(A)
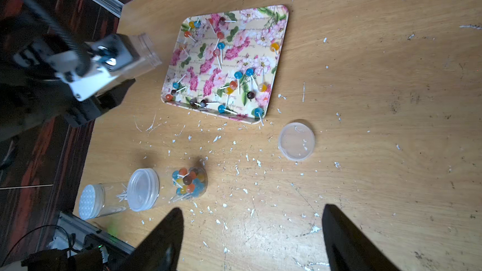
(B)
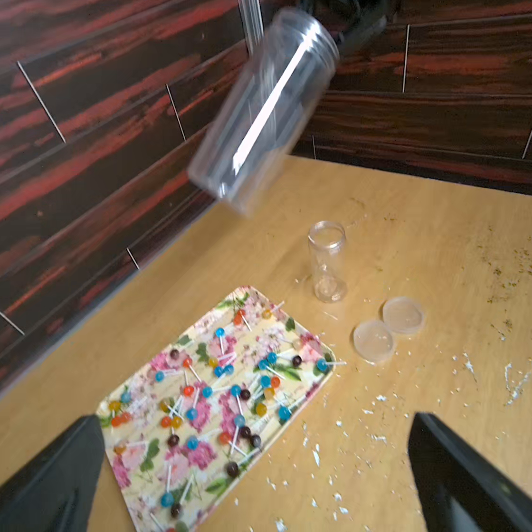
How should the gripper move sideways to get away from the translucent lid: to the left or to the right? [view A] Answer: Right
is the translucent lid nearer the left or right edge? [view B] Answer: Right
